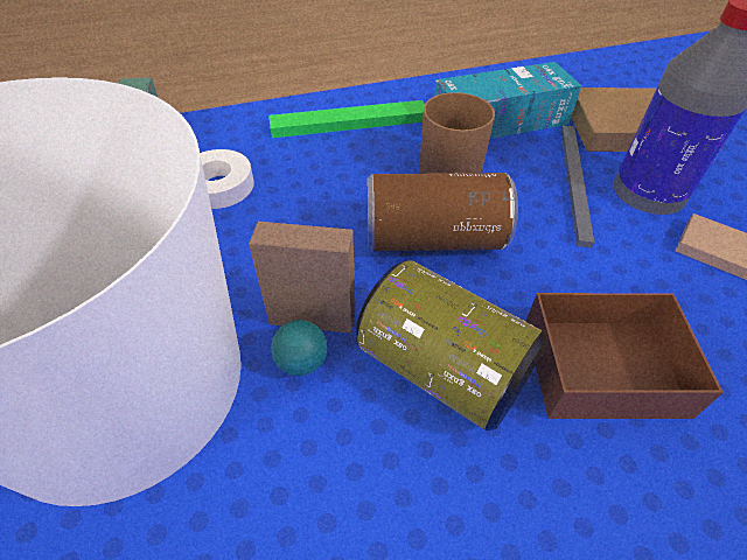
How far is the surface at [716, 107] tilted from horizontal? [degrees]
90 deg
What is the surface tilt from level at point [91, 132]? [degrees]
85 deg
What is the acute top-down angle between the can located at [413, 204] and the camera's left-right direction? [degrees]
1 deg
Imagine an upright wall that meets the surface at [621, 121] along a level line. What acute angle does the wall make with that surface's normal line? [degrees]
0 deg
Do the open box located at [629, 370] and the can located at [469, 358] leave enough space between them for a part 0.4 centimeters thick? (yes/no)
yes
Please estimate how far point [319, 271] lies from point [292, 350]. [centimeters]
5.7 centimeters
